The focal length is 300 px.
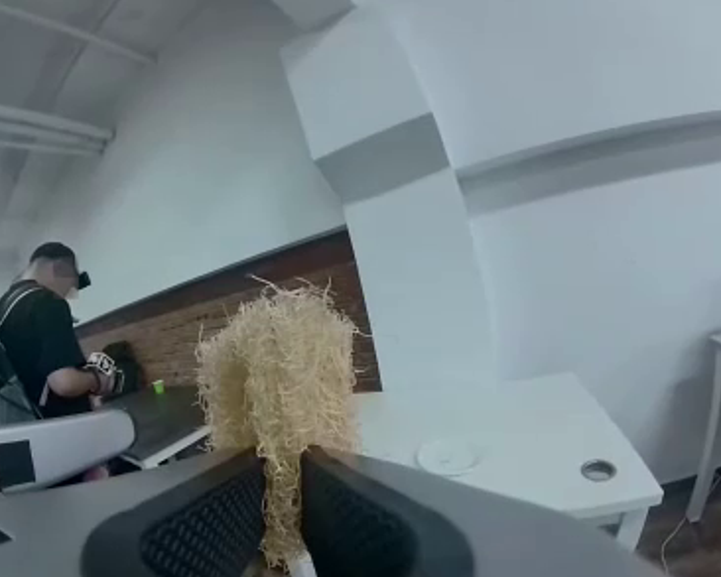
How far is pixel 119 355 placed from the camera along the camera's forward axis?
5.935ft

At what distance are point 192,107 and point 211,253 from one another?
859 mm

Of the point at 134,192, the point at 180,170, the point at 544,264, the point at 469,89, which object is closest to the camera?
the point at 469,89

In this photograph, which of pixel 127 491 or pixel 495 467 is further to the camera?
pixel 495 467

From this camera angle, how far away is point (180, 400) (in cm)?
141.6

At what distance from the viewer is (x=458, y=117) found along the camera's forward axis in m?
0.961

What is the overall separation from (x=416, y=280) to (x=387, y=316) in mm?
159

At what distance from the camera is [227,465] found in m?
0.080

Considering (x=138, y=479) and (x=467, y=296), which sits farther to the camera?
(x=467, y=296)

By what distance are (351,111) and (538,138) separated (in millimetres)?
600

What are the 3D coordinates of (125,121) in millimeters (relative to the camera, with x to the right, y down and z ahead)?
(-1598, -1253, 1559)

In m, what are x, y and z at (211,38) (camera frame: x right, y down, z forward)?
(-0.747, -1.445, 1.278)

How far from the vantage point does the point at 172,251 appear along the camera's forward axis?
57.46 inches

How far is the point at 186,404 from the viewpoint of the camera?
1.345 m

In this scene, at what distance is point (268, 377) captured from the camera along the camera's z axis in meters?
0.100

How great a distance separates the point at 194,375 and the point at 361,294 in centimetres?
124.5

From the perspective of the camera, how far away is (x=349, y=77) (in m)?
0.882

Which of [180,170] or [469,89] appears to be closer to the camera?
[469,89]

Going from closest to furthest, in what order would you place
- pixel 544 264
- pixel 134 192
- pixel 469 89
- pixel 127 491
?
pixel 127 491
pixel 469 89
pixel 544 264
pixel 134 192

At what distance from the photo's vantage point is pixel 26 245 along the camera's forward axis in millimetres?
2547

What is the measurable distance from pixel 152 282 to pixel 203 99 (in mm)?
1125

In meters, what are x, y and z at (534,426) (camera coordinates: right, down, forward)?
(0.416, 0.307, 0.639)

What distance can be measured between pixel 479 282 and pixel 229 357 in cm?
95.1
